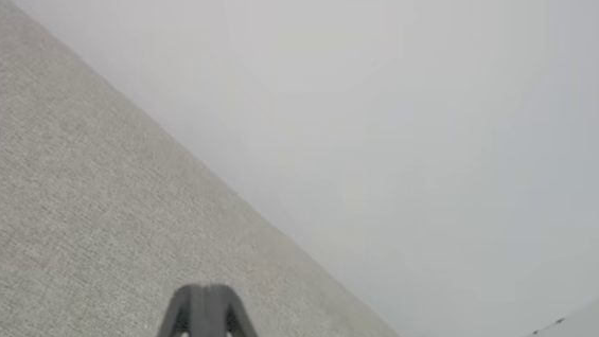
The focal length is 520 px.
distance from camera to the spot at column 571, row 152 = 70 centimetres
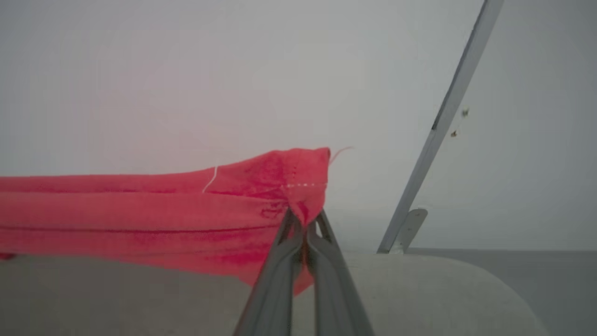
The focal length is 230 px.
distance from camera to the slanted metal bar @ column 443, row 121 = 33 centimetres
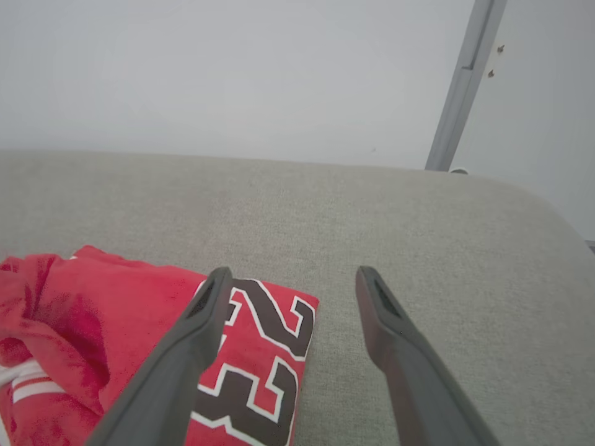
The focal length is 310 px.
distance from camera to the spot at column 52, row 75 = 54 centimetres
